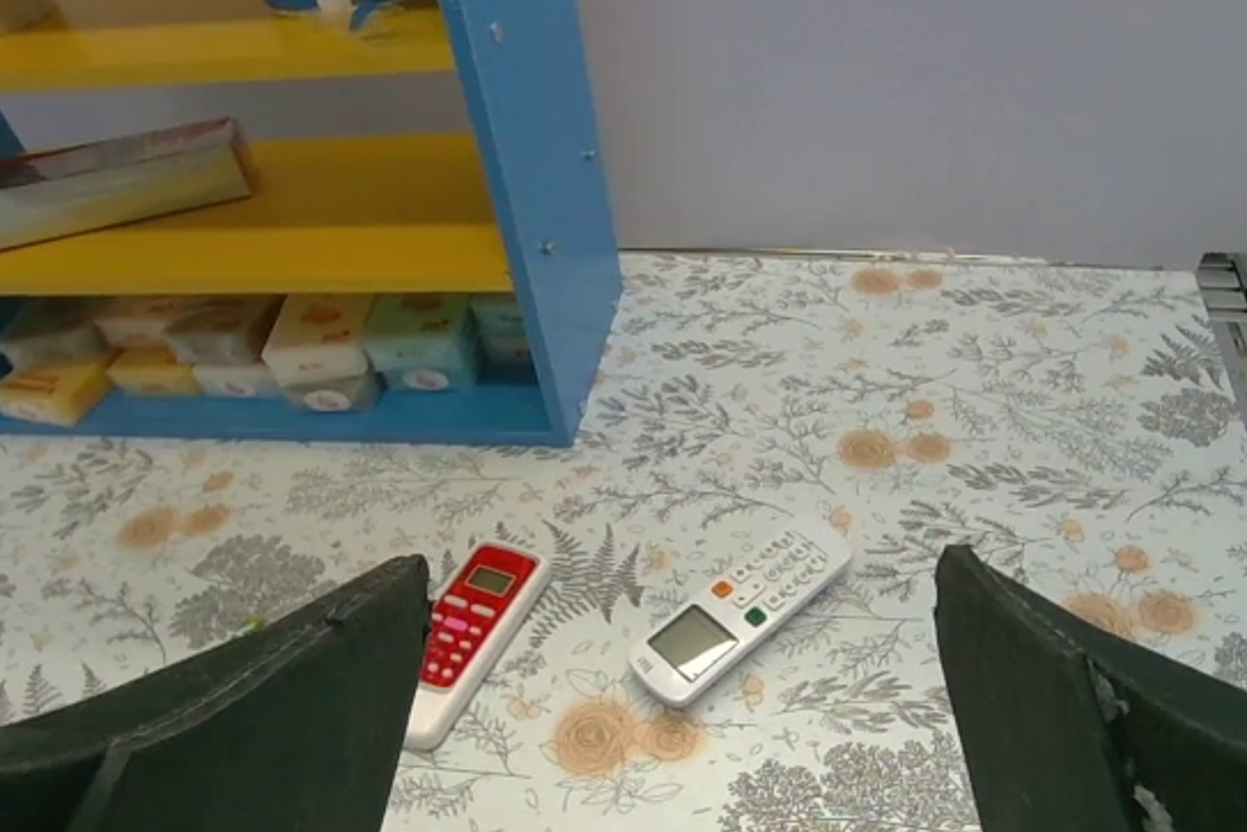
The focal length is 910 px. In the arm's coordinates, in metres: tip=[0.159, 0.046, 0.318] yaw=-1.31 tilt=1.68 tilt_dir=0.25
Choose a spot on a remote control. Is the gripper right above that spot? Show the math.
Remote control: pixel (758, 596)
Where the gripper would land: below the picture
Gap right in the picture ≈ 0.011 m
Gap up in the picture ≈ 0.216 m
Picture right, in the arm's axes = (cos(yaw), sin(yaw)) = (cos(-1.31), sin(-1.31)) = (0.258, -0.966)
Picture up, in the arm's axes = (-sin(yaw), cos(yaw)) = (0.966, 0.258)
Move = gap right · picture right + gap up · picture up = 0.011 · (0.258, -0.966) + 0.216 · (0.966, 0.258) = (0.211, 0.045) m
Goal = tip + move = (0.159, 0.046) + (0.211, 0.045) = (0.370, 0.091) m
Length of the move = √(0.211² + 0.045²) = 0.216 m
Lined up (within 0.02 m)? 0.216 ≥ 0.02, so no
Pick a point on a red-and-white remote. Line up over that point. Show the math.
Red-and-white remote: pixel (488, 598)
Where the gripper would land: below the picture
Gap right in the picture ≈ -0.146 m
Gap up in the picture ≈ 0.228 m
Picture right, in the arm's axes = (cos(yaw), sin(yaw)) = (cos(-1.31), sin(-1.31)) = (0.258, -0.966)
Picture up, in the arm's axes = (-sin(yaw), cos(yaw)) = (0.966, 0.258)
Move = gap right · picture right + gap up · picture up = -0.146 · (0.258, -0.966) + 0.228 · (0.966, 0.258) = (0.183, 0.200) m
Goal = tip + move = (0.159, 0.046) + (0.183, 0.200) = (0.342, 0.246) m
Length of the move = √(0.183² + 0.200²) = 0.271 m
Lined up before moving (within 0.02 m)? 0.271 ≥ 0.02, so no
